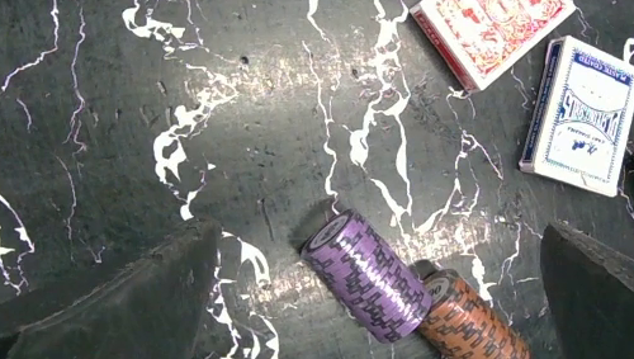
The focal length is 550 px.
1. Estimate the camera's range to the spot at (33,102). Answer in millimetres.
About 292 mm
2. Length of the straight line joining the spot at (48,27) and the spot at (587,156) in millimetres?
About 321 mm
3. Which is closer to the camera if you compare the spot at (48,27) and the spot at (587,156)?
The spot at (48,27)
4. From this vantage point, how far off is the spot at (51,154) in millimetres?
About 295 mm
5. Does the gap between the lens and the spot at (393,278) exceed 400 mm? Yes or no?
No
